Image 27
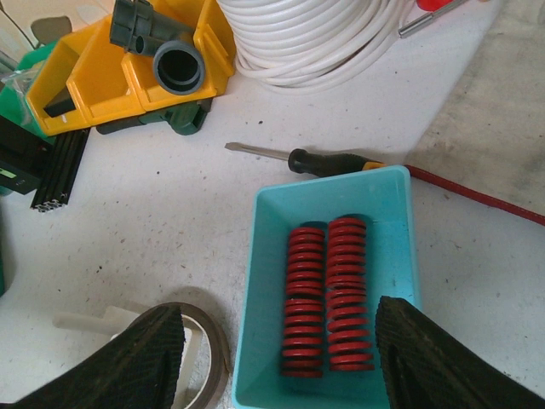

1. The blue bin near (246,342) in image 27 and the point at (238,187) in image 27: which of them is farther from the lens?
the point at (238,187) in image 27
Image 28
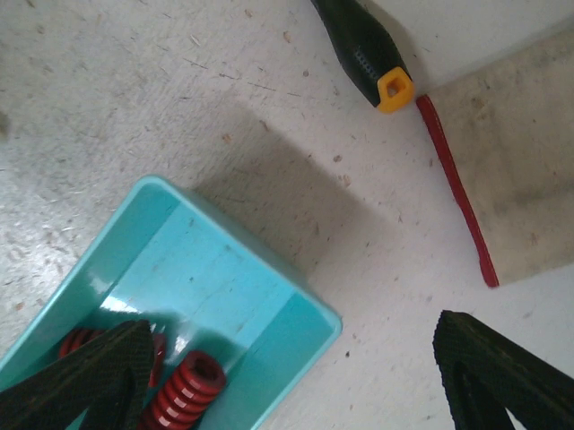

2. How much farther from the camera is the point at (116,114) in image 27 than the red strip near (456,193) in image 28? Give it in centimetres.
26 centimetres
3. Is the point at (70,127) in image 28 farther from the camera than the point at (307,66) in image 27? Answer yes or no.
no
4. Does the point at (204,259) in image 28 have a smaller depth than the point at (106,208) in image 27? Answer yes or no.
yes
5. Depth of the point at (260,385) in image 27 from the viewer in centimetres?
21 centimetres
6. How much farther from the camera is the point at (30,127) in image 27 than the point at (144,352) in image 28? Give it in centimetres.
49 centimetres
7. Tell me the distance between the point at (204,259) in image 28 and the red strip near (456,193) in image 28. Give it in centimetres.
16 centimetres
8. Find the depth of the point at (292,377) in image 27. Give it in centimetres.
23 centimetres
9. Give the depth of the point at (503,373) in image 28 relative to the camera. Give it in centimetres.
6 centimetres
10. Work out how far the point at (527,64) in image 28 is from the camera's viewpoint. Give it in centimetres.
21 centimetres
